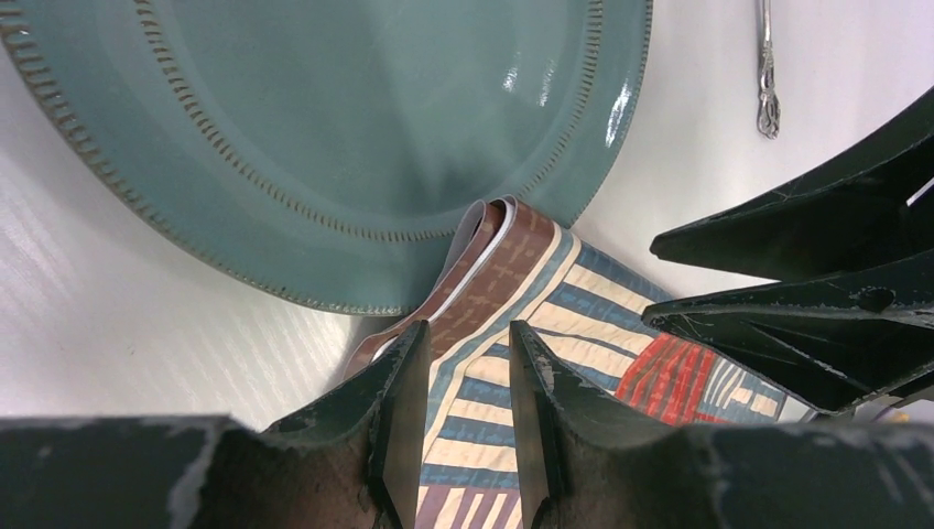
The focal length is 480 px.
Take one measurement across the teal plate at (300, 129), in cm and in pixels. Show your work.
Physical size ~ 19.2 cm
Opposite edges: (82, 157), (615, 157)
Apparent size = 615 - 82 = 533 px
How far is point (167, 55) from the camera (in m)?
0.12
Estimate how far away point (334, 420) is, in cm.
7.2
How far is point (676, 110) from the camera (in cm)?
27.0
